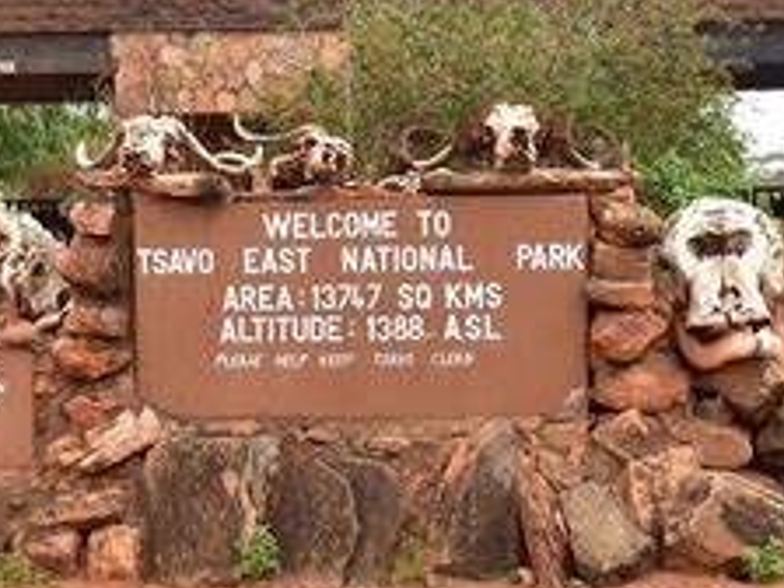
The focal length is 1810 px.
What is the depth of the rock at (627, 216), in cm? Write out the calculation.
Edge pixels: (593, 222), (665, 223)
Physical size ≈ 33.1 cm
Apparent size = √((665 − 593)² + (223 − 222)²) = 72 px
Depth = focal length × physical size ÷ apparent size = 1810 × 33.1 ÷ 72 = 832.1 cm
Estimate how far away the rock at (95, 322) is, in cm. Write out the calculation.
Edge pixels: (61, 316), (131, 324)
Physical size ≈ 32.4 cm
Apparent size = √((131 − 61)² + (324 − 316)²) = 70 px
Depth = focal length × physical size ÷ apparent size = 1810 × 32.4 ÷ 70 = 837.8 cm
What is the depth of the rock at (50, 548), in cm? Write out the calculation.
Edge pixels: (17, 547), (83, 546)
Physical size ≈ 28.4 cm
Apparent size = √((83 − 17)² + (547 − 546)²) = 66 px
Depth = focal length × physical size ÷ apparent size = 1810 × 28.4 ÷ 66 = 778.8 cm
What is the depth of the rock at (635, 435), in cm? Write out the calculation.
Edge pixels: (591, 438), (665, 420)
Physical size ≈ 33.9 cm
Apparent size = √((665 − 591)² + (438 − 420)²) = 76 px
Depth = focal length × physical size ÷ apparent size = 1810 × 33.9 ÷ 76 = 807.4 cm
